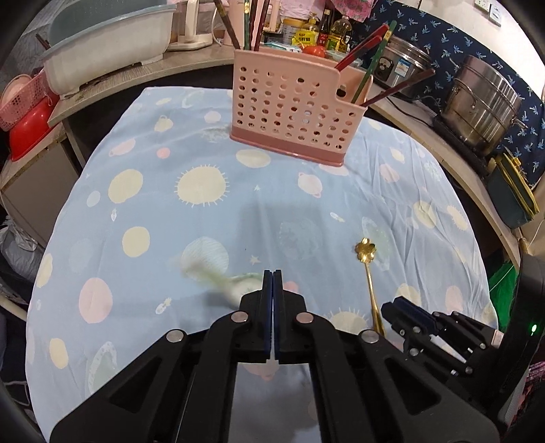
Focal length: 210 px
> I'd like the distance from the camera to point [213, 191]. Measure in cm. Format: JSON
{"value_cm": 24.1}
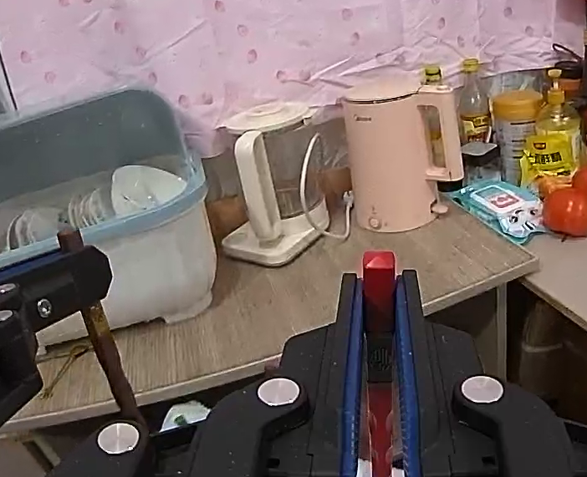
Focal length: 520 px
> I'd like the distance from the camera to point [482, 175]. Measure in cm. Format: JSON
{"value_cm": 93.5}
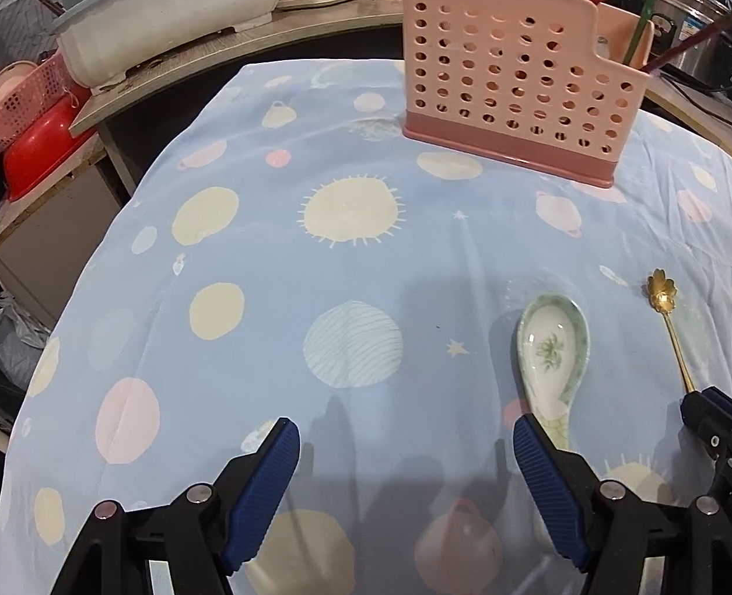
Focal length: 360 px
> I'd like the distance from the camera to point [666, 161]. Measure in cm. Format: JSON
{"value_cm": 24.9}
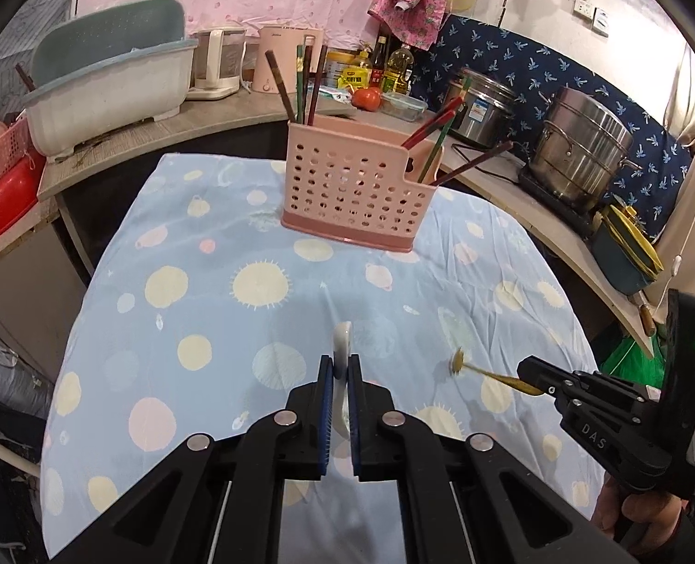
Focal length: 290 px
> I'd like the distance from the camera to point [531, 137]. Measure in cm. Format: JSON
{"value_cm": 86.7}
